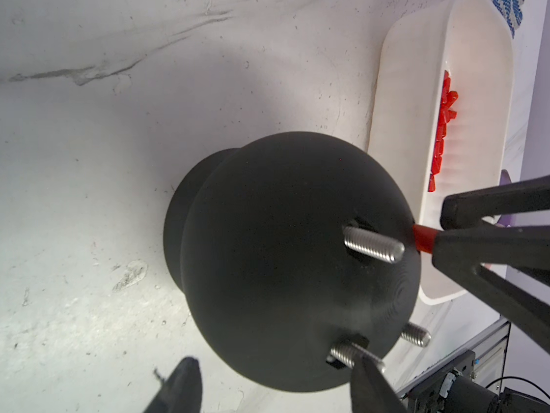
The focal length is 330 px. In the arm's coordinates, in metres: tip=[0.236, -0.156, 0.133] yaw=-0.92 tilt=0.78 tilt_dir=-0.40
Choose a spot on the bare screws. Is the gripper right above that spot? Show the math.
Bare screws: at (374, 245)
Where the gripper would land: (214, 323)
Gap right in the picture ~ 0.039 m
Gap up in the picture ~ 0.030 m
Picture right, in the arm's axes = (cos(yaw), sin(yaw)) = (cos(-0.92), sin(-0.92)) = (0.606, -0.796)
Picture up, in the arm's axes = (-sin(yaw), cos(yaw)) = (0.796, 0.606)
Move = gap right * picture right + gap up * picture up = 0.039 * (0.606, -0.796) + 0.030 * (0.796, 0.606) = (0.048, -0.013) m
Goal = tip + move = (0.236, -0.156) + (0.048, -0.013) = (0.284, -0.169) m
Length of the move = sqrt(0.048**2 + (-0.013)**2) = 0.050 m
Lined up (within 0.02 m)? 0.050 >= 0.02, so no
